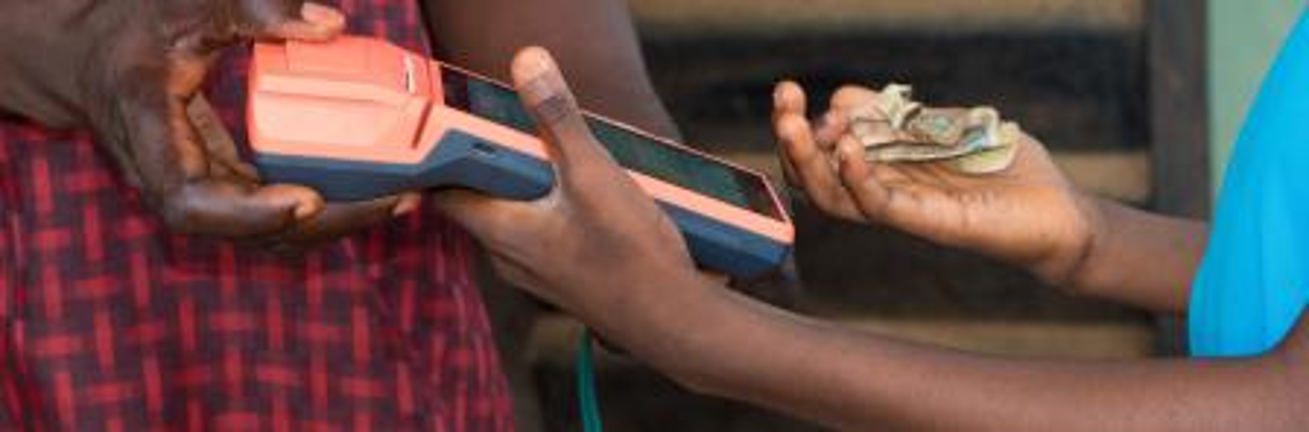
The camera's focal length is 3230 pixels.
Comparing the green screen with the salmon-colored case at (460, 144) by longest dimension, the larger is the salmon-colored case.
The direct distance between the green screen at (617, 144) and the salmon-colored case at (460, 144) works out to 3.3 inches.
